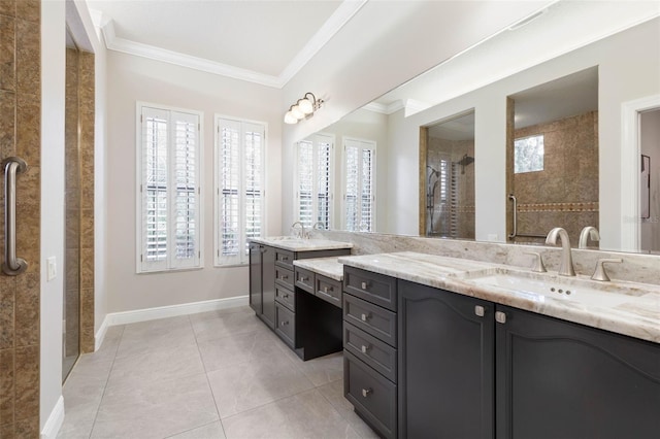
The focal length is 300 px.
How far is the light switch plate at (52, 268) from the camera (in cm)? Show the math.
Endpoints: (51, 256), (51, 280)
Real span ≈ 12.3 cm
Apparent span = 280 − 256 = 24 px
Distance = focal length × real span ÷ apparent span = 300 × 12.3 ÷ 24 = 153.8 cm
